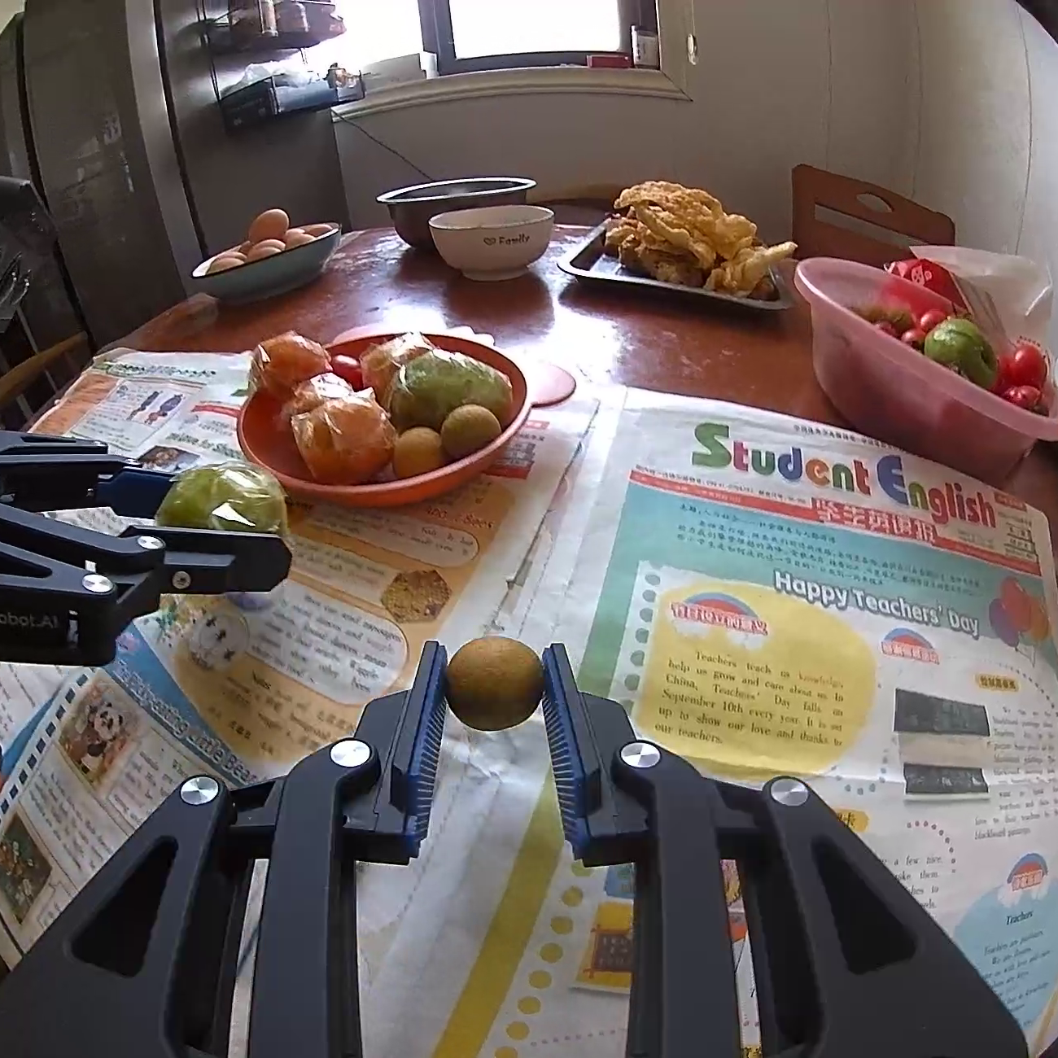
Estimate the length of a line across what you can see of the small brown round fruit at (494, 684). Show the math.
Physical size ≈ 2.3 cm
Edge pixels: (494, 636), (494, 730)
Size in the image = 730 − 636 = 94 px
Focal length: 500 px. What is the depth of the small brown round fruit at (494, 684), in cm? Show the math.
Depth = focal length × physical size ÷ size in the image = 500 × 2.3 ÷ 94 = 12.2 cm
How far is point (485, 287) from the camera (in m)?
0.404
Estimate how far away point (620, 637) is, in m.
0.160
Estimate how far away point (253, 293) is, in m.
0.451
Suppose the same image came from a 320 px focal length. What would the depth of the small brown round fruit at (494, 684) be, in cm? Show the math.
Depth = focal length × physical size ÷ size in the image = 320 × 2.3 ÷ 94 = 7.8 cm
